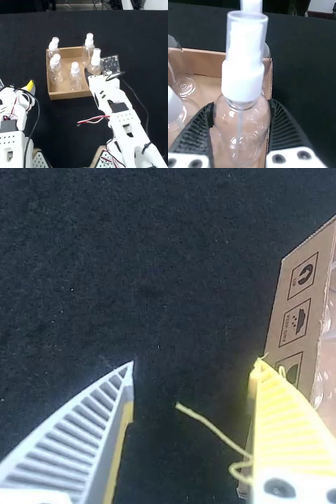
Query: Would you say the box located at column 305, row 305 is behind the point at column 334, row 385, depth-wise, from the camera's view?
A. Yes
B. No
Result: B. No
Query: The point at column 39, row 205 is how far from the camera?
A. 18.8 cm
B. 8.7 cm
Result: A. 18.8 cm
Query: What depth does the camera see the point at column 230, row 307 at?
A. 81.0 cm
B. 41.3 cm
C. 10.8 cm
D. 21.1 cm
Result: D. 21.1 cm
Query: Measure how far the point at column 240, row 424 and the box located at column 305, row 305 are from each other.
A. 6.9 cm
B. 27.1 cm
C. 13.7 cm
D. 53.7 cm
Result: A. 6.9 cm
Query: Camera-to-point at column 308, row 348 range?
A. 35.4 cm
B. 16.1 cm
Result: B. 16.1 cm
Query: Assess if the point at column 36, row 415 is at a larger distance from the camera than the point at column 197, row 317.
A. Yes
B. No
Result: B. No
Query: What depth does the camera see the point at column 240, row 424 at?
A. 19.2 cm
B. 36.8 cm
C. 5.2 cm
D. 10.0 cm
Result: A. 19.2 cm
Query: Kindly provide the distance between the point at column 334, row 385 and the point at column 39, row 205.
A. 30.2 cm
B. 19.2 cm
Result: B. 19.2 cm
